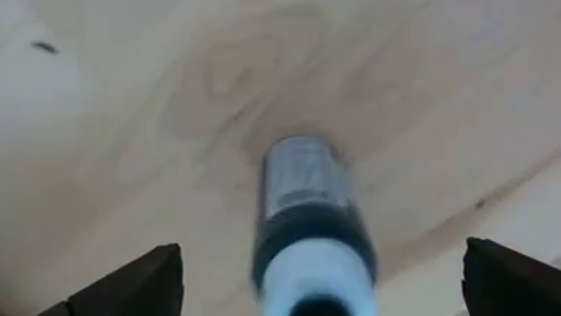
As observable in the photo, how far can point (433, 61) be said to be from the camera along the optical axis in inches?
7.06

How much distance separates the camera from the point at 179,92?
0.181 metres

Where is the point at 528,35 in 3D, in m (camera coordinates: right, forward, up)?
(0.092, 0.176, 0.045)

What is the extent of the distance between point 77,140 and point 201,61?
6.1cm

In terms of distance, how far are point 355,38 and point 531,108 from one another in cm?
7.5

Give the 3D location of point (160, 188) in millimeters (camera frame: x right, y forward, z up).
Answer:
(-50, 195, -13)

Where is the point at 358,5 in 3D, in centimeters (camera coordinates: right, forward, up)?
(2.8, 17.2, 5.5)

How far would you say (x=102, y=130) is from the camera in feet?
0.613

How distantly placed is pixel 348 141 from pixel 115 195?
99mm

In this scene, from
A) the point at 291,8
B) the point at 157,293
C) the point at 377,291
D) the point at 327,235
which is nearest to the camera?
the point at 157,293

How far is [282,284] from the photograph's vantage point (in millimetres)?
106

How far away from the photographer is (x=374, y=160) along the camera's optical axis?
0.628ft

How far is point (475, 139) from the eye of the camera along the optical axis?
19.0 cm

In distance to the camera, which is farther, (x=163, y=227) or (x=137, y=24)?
(x=163, y=227)

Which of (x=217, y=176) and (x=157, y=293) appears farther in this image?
(x=217, y=176)

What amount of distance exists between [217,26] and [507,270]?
0.419 ft

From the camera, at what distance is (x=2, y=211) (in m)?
0.200

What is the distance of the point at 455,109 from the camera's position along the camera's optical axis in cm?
18.6

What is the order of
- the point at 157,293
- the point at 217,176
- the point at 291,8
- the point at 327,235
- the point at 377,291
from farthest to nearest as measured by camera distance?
the point at 377,291
the point at 217,176
the point at 291,8
the point at 327,235
the point at 157,293

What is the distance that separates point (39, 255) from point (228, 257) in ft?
0.279

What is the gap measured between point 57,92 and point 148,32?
0.044m

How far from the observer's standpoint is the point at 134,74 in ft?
0.587
